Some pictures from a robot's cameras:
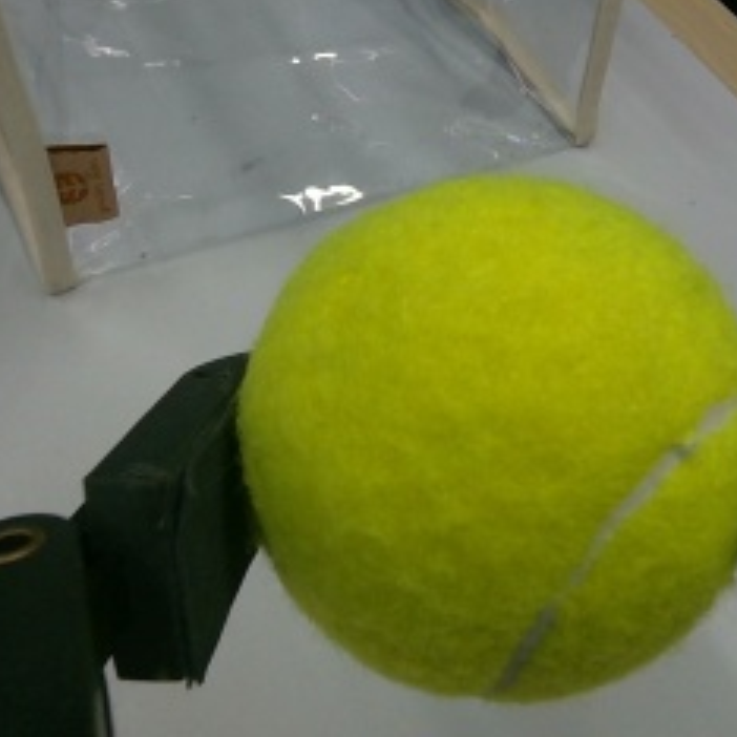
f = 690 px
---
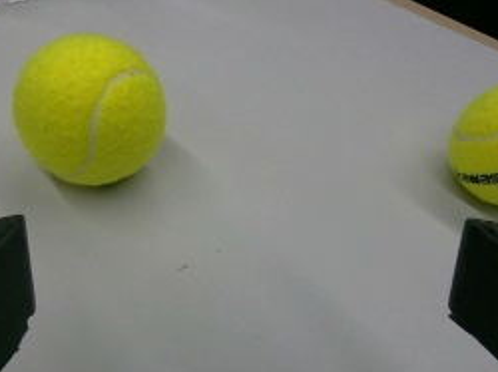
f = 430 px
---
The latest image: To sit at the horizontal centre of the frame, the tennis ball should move right.
